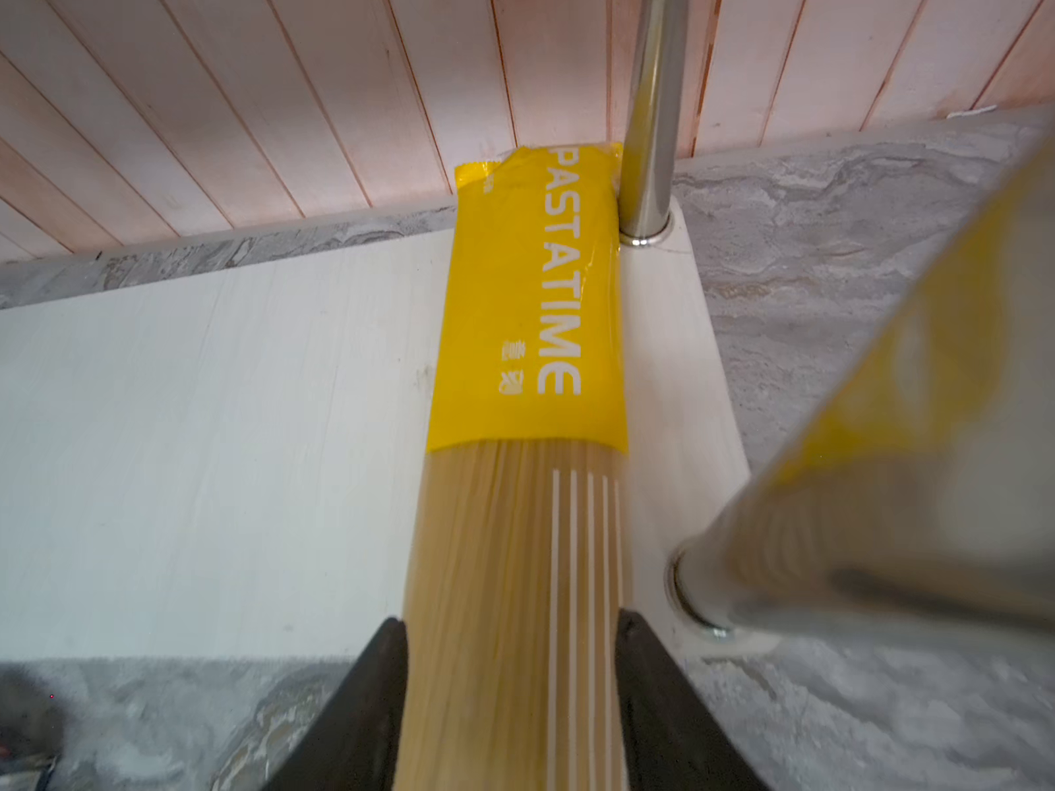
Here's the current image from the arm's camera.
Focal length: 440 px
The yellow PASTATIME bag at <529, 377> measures 8cm across.
